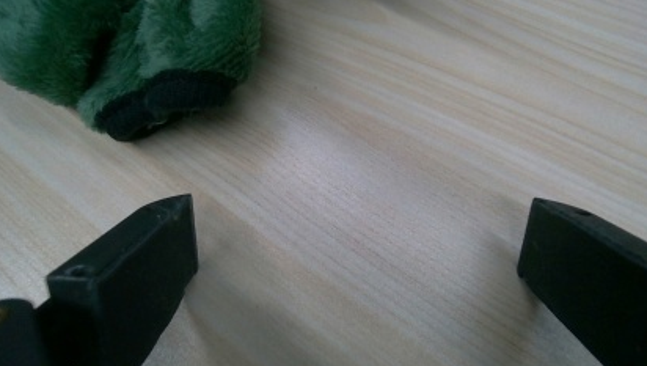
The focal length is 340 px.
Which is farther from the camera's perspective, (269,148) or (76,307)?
(269,148)

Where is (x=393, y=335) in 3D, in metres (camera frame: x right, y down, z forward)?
(0.018, 0.040, 0.090)

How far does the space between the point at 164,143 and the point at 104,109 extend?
0.021 metres

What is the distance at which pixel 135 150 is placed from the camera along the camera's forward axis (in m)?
0.116

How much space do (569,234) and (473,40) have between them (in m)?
0.101

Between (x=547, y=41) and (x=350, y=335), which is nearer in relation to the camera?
(x=350, y=335)

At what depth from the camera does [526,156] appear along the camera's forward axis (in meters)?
0.115

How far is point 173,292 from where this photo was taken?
0.229 feet

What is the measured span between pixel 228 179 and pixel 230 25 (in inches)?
1.83

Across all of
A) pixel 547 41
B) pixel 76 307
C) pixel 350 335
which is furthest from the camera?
pixel 547 41

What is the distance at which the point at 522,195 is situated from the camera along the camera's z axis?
109mm

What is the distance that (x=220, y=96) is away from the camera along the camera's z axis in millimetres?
102

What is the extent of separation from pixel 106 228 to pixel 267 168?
0.172 feet

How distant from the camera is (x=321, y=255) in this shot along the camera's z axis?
0.100 meters

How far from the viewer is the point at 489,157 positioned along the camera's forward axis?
0.115 meters

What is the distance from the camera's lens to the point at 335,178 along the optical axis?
11.1 centimetres

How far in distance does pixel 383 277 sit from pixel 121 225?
0.067 m

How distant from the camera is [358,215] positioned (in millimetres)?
105

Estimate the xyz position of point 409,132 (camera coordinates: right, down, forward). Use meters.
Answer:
(0.030, -0.018, 0.120)

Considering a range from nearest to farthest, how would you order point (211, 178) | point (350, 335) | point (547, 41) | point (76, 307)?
point (76, 307) → point (350, 335) → point (211, 178) → point (547, 41)

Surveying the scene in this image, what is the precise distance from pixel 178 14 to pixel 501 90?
11.5 cm

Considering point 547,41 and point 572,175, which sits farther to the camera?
point 547,41

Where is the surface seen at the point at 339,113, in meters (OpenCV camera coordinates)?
(0.006, -0.025, 0.123)
